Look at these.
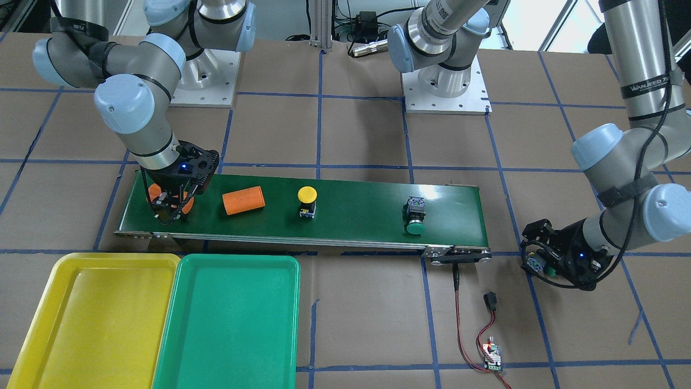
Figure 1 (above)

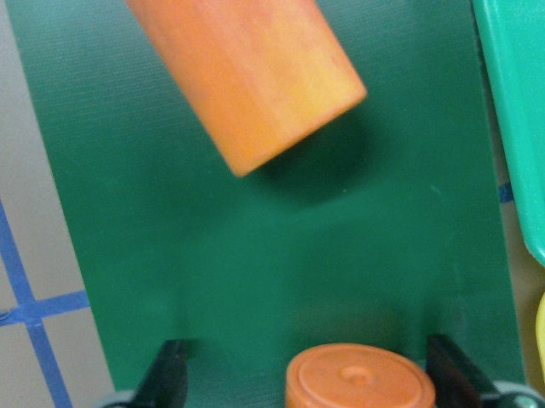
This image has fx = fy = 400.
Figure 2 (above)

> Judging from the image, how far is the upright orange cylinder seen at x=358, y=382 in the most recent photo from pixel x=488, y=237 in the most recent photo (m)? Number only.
0.067
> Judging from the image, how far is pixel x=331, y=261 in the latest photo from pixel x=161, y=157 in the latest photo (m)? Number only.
0.069
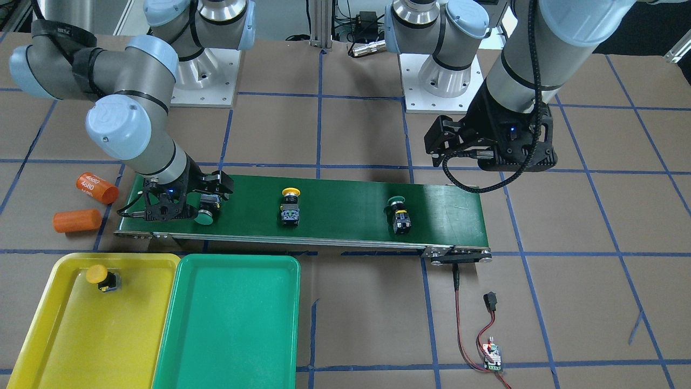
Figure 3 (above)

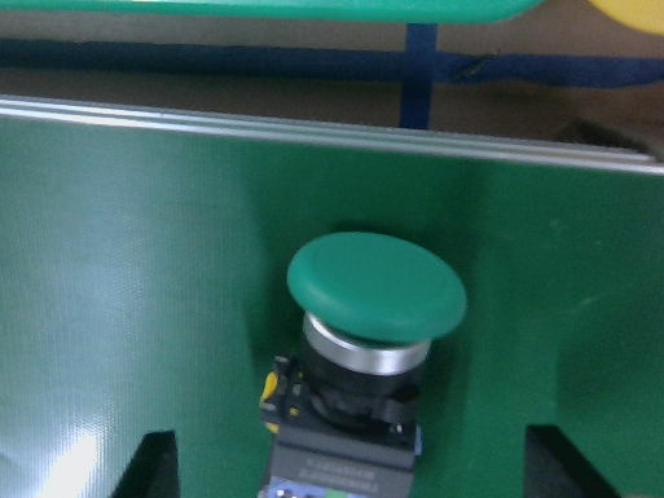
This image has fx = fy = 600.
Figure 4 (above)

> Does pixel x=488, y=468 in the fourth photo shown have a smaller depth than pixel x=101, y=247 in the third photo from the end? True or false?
false
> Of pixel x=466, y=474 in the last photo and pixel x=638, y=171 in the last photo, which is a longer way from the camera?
pixel x=466, y=474 in the last photo
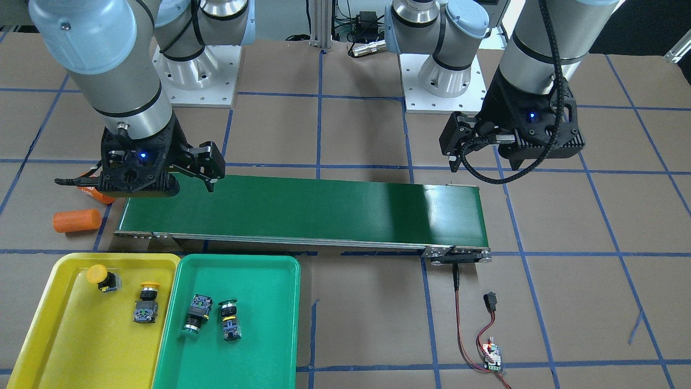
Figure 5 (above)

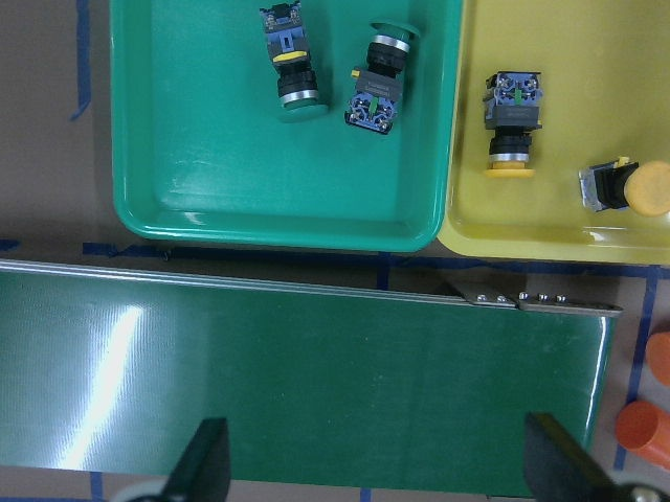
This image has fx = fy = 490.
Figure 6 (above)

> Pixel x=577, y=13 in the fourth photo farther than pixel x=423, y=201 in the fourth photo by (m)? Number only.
0.048
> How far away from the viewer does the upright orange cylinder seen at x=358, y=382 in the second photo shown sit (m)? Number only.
0.119
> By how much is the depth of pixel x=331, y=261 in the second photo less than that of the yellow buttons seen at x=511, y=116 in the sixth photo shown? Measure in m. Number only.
0.224
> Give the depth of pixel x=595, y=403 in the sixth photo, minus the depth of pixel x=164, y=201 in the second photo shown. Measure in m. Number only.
0.227
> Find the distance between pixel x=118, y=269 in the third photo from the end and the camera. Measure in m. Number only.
0.155
